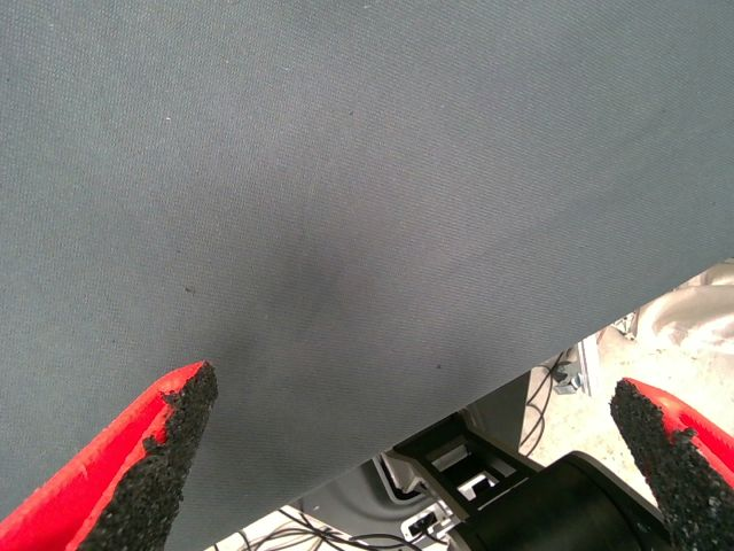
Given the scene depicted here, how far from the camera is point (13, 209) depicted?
12.4 cm

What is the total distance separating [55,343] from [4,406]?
0.93 inches

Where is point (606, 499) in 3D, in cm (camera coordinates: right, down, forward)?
(21.8, 20.7, 41.6)

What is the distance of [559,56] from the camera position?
0.170m

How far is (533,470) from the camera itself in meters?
0.504

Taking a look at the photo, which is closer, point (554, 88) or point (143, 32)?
point (143, 32)

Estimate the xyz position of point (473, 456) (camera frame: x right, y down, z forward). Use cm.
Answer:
(16.0, 28.6, 72.2)

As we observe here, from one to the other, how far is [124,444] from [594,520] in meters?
0.459

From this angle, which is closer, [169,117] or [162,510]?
[162,510]

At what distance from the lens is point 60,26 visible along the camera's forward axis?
0.119 meters

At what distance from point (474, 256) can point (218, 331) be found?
98mm

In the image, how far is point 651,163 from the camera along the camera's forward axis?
0.636 feet

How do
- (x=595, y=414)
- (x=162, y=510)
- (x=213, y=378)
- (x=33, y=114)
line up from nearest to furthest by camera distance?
(x=162, y=510)
(x=213, y=378)
(x=33, y=114)
(x=595, y=414)

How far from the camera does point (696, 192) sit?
205 millimetres

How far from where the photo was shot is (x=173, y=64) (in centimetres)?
13.0

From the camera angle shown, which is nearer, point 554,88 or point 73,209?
point 73,209

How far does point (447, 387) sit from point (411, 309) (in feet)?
0.125

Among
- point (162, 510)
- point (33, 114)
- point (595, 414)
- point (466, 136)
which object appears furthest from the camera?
point (595, 414)

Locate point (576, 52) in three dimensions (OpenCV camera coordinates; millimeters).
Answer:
(78, -89, 172)

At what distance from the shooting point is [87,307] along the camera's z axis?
0.134 metres

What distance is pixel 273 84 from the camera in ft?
0.457

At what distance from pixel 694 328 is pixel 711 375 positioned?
0.438 metres

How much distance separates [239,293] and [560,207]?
131 mm
